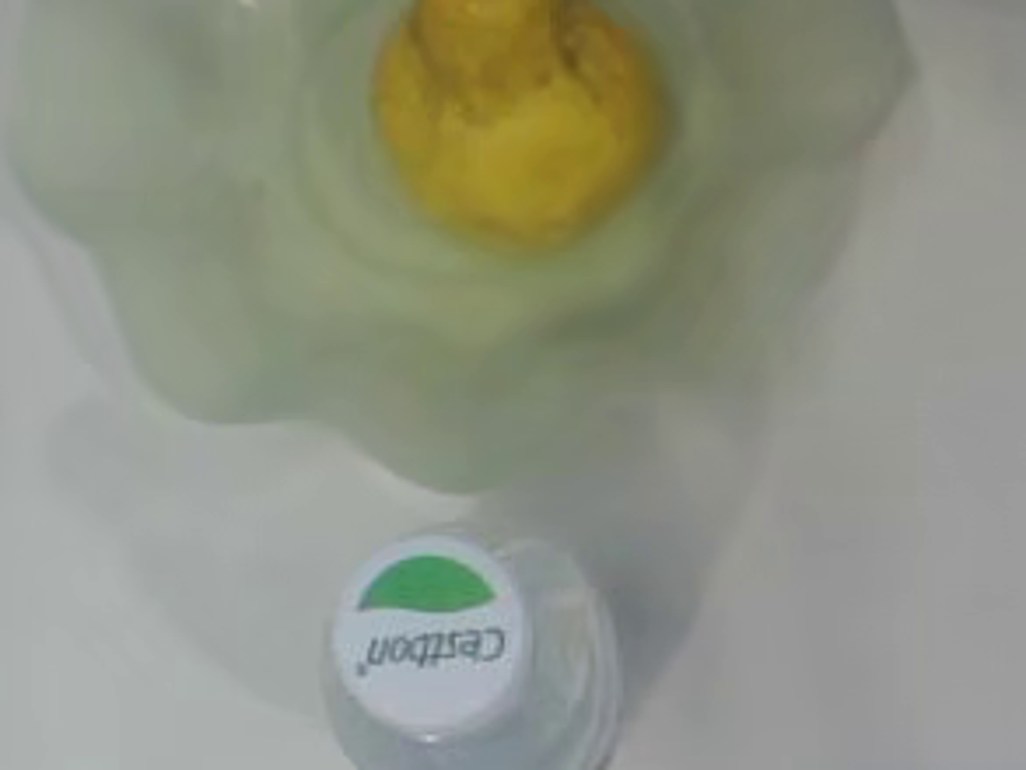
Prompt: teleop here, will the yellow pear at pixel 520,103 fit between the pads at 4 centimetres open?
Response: No

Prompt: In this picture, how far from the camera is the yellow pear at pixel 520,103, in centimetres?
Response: 40.3 centimetres

